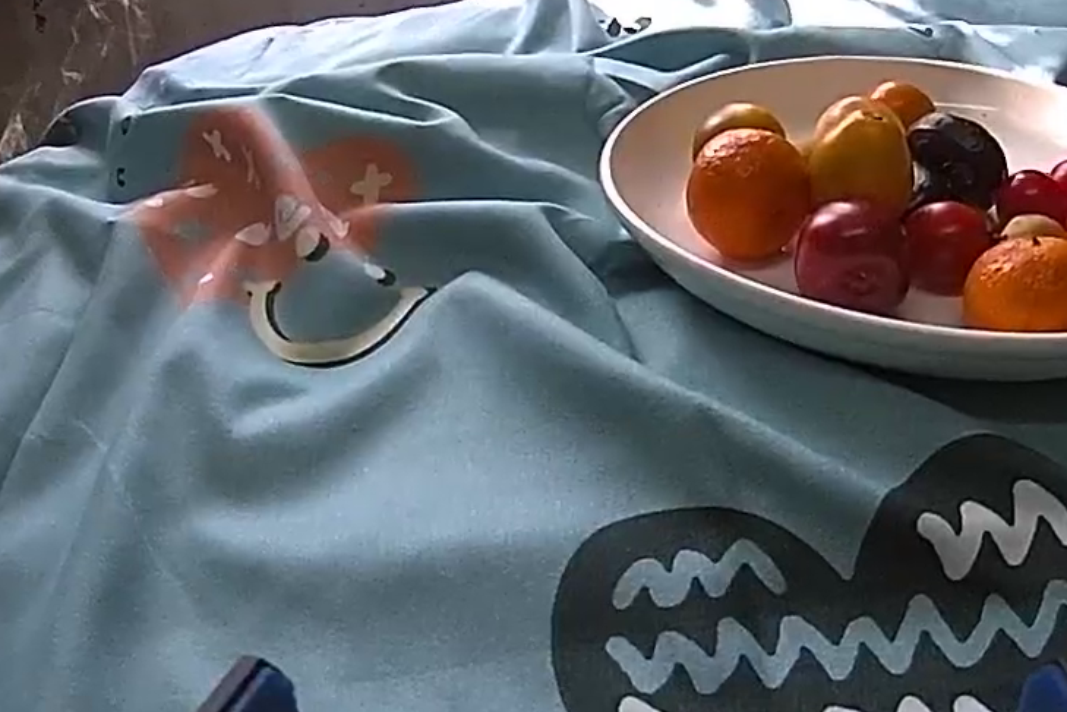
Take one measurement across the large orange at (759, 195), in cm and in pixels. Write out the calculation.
Physical size ≈ 4.2 cm
Edges: (687, 195), (810, 195)
Size in pixels = 810 - 687 = 123 px
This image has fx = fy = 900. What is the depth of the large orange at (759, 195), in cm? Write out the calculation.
Distance = focal length · physical size / size in pixels = 900 · 4.2 / 123 = 30.7 cm
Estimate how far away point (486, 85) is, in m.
0.404
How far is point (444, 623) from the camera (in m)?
0.211
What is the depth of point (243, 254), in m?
0.327
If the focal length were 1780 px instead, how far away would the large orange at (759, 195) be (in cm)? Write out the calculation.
Distance = focal length · physical size / size in pixels = 1780 · 4.2 / 123 = 60.8 cm
